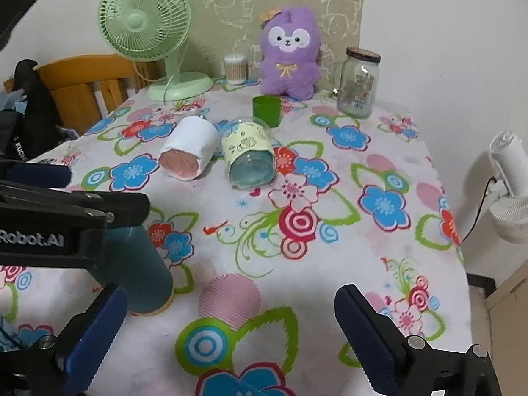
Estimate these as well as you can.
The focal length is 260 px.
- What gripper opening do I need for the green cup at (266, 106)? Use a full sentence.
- The real width of the green cup at (266, 106) is roughly 1.9 inches.
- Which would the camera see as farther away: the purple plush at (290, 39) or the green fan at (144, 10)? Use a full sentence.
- Of the purple plush at (290, 39) and the green fan at (144, 10), the one farther from the camera is the purple plush.
